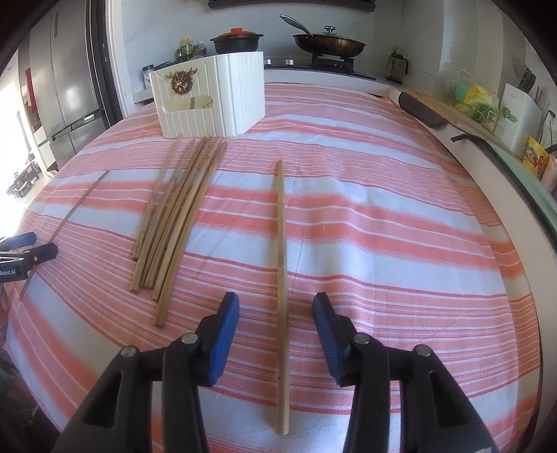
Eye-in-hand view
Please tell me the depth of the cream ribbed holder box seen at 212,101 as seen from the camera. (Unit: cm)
approx. 23.1 centimetres
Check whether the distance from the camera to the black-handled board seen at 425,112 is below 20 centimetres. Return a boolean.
false
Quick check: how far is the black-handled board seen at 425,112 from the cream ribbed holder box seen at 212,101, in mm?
approx. 439 millimetres
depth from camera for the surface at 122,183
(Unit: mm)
approx. 216 millimetres
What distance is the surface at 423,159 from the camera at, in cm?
approx. 24.7 centimetres
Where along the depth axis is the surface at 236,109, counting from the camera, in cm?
approx. 24.6 centimetres
